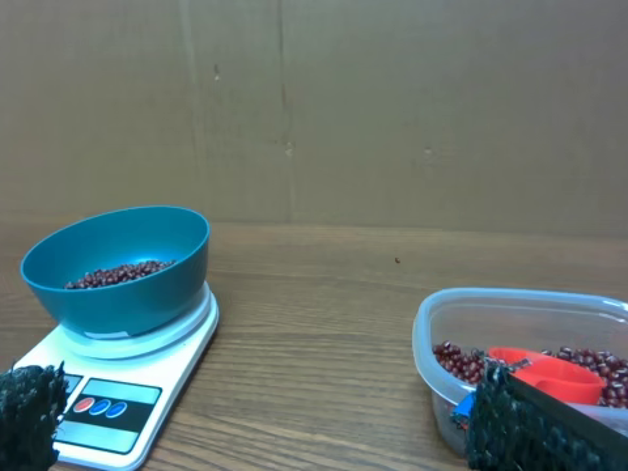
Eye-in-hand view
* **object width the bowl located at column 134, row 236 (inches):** 5.4
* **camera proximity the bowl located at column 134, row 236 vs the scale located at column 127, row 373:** scale
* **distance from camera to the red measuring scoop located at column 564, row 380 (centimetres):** 26.9
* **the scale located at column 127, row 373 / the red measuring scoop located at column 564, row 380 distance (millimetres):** 314
